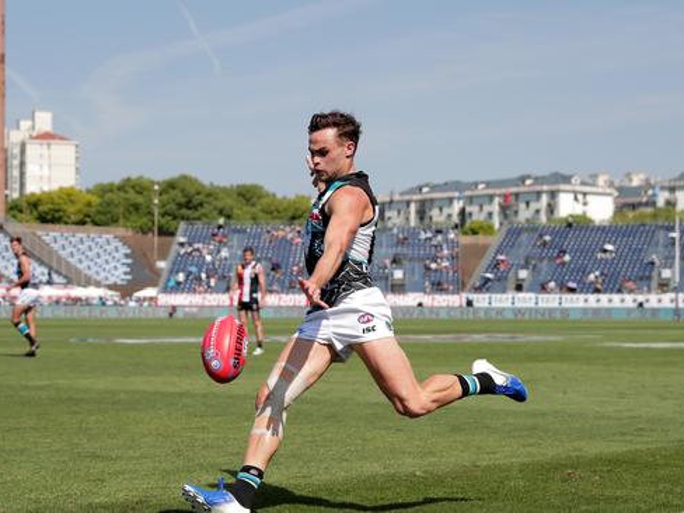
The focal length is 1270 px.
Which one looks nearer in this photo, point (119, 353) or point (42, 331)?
point (119, 353)

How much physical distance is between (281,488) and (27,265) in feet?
53.9

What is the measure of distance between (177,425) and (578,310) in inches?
2684

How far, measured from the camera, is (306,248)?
816 centimetres

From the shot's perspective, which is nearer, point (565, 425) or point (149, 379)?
point (565, 425)

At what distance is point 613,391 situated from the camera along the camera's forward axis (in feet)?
59.1

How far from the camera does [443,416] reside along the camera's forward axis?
14.1 metres

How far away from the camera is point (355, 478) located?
9.48 metres

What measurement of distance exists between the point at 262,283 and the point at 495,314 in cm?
5232

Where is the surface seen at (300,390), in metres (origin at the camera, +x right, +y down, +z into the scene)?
(-0.26, 0.84, 7.97)

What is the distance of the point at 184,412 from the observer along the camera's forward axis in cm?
1458

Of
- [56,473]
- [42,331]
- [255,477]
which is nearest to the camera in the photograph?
[255,477]

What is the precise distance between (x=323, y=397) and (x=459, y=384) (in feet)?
27.1

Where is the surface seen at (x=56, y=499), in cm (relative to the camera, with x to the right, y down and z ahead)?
(-189, 161, 842)

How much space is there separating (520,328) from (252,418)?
38803 mm

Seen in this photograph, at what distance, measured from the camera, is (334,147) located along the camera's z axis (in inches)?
312

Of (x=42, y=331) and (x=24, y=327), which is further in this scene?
(x=42, y=331)

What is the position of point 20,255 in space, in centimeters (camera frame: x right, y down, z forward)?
(-617, -1, 2435)

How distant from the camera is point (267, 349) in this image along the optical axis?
31.6 meters

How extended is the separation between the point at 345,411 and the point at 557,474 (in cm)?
542

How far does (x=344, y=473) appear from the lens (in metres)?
9.77

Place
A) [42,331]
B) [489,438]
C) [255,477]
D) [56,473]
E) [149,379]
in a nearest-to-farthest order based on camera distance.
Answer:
[255,477] → [56,473] → [489,438] → [149,379] → [42,331]

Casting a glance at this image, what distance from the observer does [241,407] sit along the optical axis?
15.4 meters
